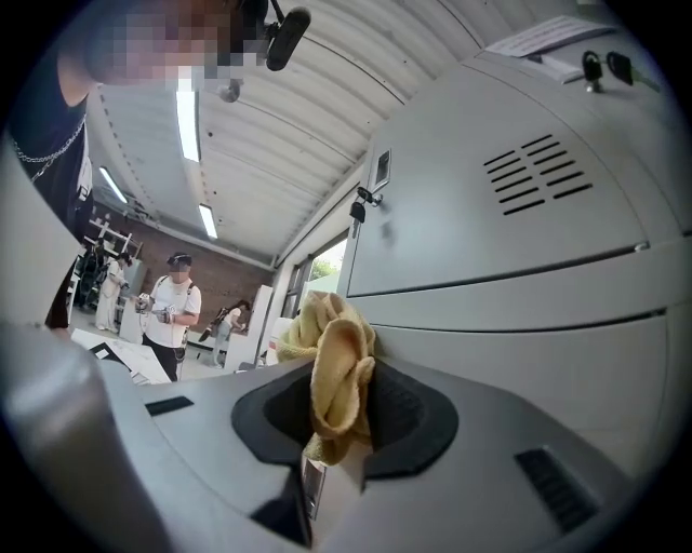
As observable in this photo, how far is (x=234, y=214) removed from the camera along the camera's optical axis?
270.8 cm

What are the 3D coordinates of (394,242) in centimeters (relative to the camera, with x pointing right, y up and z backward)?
(5.0, 3.5, -17.1)

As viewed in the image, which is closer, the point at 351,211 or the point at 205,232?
the point at 351,211

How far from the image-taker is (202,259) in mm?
3570

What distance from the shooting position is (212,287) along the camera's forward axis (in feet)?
11.961

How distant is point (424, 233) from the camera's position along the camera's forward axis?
0.139 m

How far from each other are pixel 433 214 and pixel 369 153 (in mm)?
308

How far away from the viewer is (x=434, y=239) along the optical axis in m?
0.128

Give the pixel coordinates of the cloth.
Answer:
(335, 367)

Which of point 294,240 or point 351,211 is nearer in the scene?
point 351,211

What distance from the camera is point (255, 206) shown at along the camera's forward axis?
245.3cm

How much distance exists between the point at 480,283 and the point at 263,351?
13.215 feet

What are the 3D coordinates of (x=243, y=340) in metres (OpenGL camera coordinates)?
(-2.193, -1.395, -2.970)

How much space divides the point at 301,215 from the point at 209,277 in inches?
130.73

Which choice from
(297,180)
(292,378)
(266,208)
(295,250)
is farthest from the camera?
(295,250)

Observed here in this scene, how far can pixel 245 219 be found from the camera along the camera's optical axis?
285.4 centimetres

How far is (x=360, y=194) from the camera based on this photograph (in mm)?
210

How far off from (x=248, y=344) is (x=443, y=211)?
3.942 m
